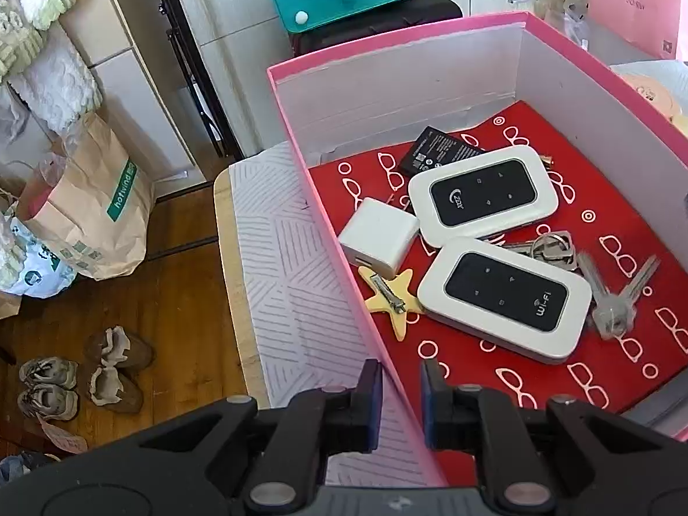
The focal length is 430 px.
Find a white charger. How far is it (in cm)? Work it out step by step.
Location: (379, 233)
Opposite edges: (348, 223), (407, 251)
Span in pixels = √((407 − 348)² + (251 − 223)²) = 65 px
Physical span ≈ 4.2 cm
Distance = focal length × physical span / span in pixels = 430 × 4.2 / 65 = 27.8 cm
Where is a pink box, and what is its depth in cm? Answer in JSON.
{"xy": [366, 94], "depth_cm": 29.7}
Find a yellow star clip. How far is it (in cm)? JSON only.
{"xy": [405, 303], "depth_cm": 25.6}
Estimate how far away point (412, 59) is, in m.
0.288
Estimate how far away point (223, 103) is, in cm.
100.2
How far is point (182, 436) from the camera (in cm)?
7.4
